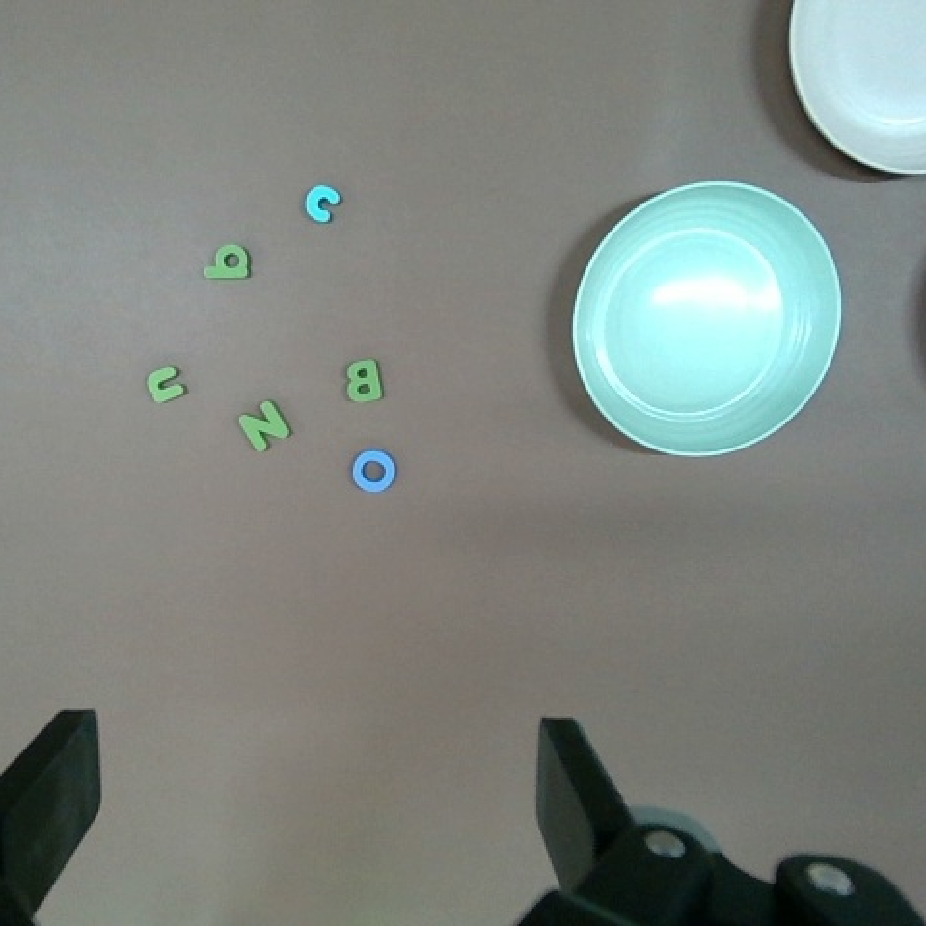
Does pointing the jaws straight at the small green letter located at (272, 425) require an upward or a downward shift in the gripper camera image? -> up
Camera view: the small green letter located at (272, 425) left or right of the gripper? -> left
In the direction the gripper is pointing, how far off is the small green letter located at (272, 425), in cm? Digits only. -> 42.3
